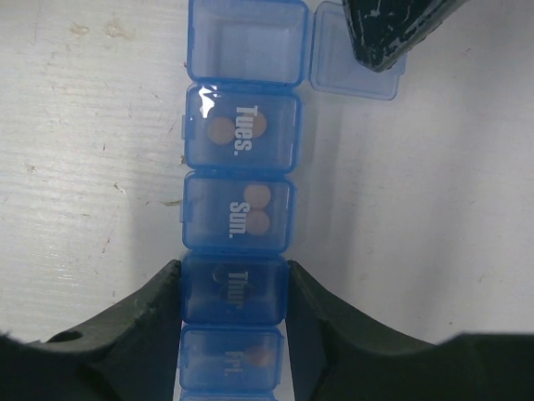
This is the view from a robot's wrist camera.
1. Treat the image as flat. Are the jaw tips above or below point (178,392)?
above
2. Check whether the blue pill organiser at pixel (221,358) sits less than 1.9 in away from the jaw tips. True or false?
true
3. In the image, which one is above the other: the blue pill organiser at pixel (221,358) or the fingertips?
the fingertips
